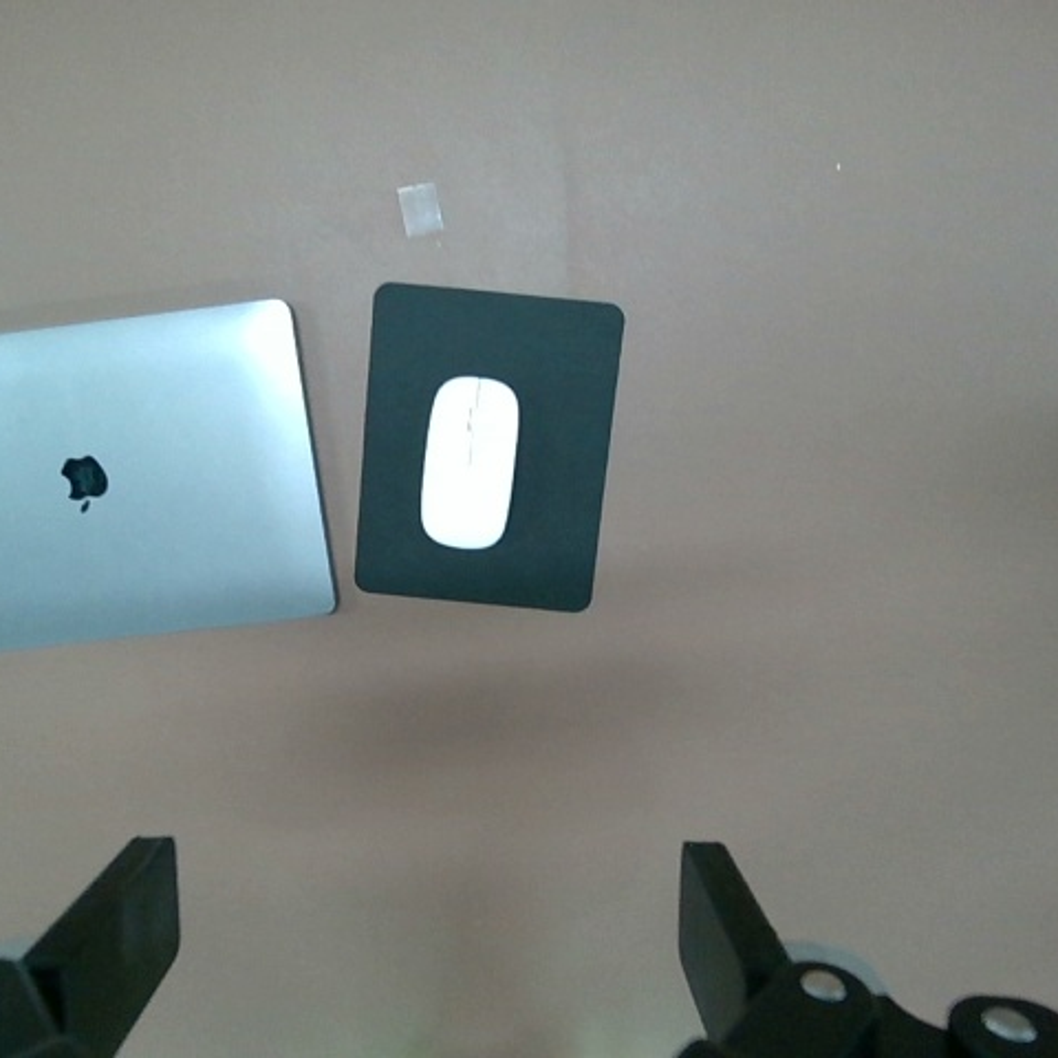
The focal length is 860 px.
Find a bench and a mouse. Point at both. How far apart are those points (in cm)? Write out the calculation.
Bench: at (873, 223), depth ≈ 53.5 cm
Mouse: at (468, 461), depth ≈ 55.9 cm
Offset in the image plane ≈ 29.6 cm
Depth offset = 55.9 - 53.5 = 2.4 cm
Distance = sqrt(offset in the image plane^2 + depth offset^2) = sqrt(29.6^2 + 2.4^2) = 29.7 cm
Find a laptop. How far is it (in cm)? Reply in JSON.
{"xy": [95, 474], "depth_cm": 56.4}
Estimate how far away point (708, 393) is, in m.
0.557
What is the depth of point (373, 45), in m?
0.521
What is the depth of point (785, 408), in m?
0.558
